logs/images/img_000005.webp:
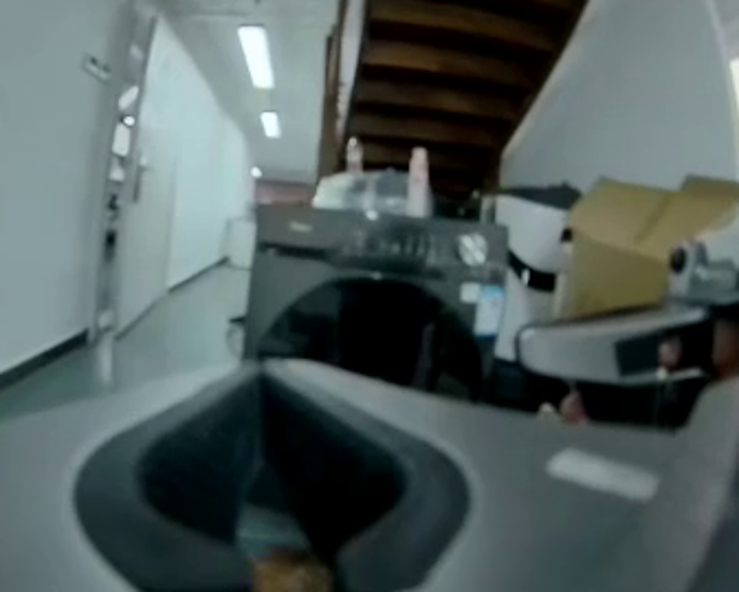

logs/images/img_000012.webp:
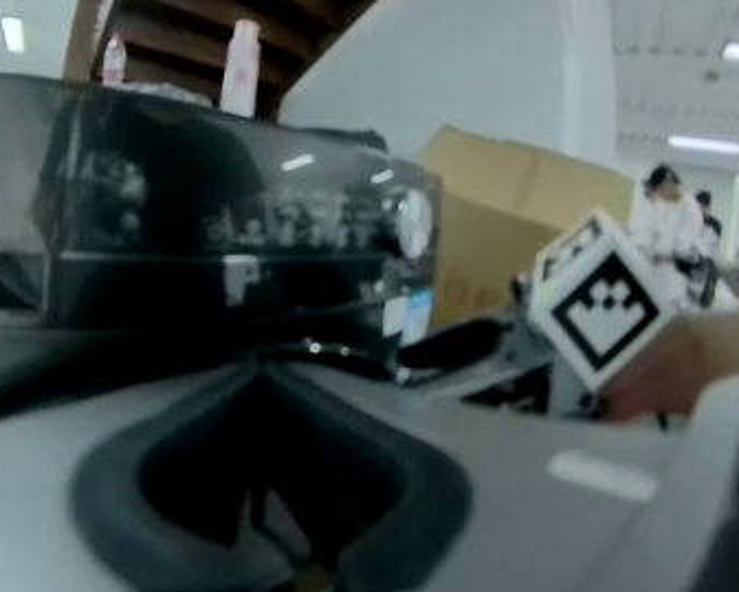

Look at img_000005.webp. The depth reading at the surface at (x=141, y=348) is 156 cm.
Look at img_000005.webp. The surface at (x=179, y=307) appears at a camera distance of 230 cm.
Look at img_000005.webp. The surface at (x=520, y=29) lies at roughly 153 cm from the camera.
